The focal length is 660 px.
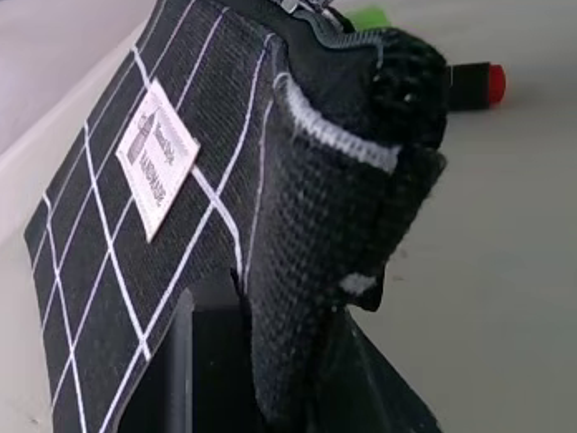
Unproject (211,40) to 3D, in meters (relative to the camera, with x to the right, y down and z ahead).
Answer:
(-0.018, -0.041, 0.152)

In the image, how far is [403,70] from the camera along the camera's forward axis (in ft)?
0.210

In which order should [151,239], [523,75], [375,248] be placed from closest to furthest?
[375,248] < [151,239] < [523,75]

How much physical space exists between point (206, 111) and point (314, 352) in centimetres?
9.5

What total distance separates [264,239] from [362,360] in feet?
0.058

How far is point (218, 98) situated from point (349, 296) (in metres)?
0.091

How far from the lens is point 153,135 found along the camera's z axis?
0.170 meters

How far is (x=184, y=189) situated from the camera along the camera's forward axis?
0.145 meters

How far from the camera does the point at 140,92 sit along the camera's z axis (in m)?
0.188

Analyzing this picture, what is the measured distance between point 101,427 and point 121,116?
0.096 metres

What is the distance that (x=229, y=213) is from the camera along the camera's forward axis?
124 millimetres

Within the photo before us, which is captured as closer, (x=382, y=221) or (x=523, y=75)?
(x=382, y=221)

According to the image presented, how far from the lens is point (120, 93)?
0.202 m

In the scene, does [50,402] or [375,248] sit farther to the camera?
[50,402]

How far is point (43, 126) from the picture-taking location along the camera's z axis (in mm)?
353

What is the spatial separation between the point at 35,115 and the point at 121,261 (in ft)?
0.808

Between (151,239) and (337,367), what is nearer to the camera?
(337,367)

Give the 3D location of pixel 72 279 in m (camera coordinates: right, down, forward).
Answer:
(-0.065, 0.019, 0.190)

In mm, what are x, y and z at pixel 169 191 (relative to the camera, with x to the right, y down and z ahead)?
(-28, -6, 151)

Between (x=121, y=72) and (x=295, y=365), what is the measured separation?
16.6 cm

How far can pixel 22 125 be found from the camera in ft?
1.187

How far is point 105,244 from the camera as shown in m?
0.176

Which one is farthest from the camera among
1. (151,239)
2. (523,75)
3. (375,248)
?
(523,75)
